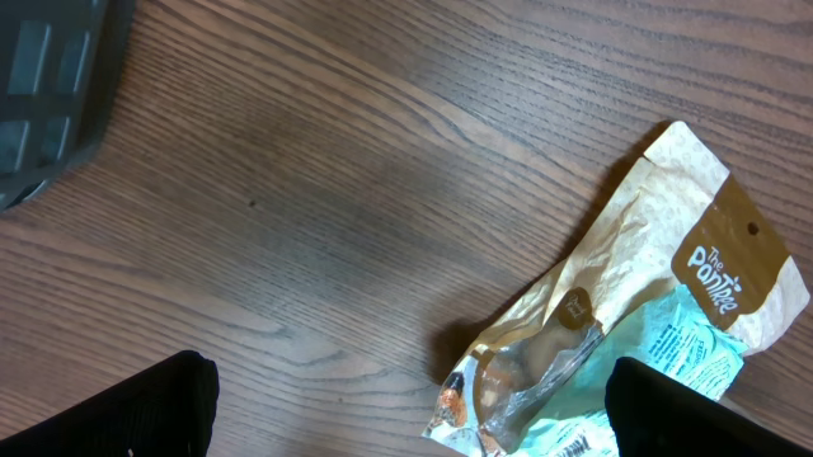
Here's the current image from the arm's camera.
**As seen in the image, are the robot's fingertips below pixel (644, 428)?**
nope

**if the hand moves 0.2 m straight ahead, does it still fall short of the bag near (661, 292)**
nope

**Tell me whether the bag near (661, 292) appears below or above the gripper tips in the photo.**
above

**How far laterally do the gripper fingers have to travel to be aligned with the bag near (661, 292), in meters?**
right: 0.128

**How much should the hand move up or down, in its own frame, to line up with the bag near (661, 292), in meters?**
down: 0.047

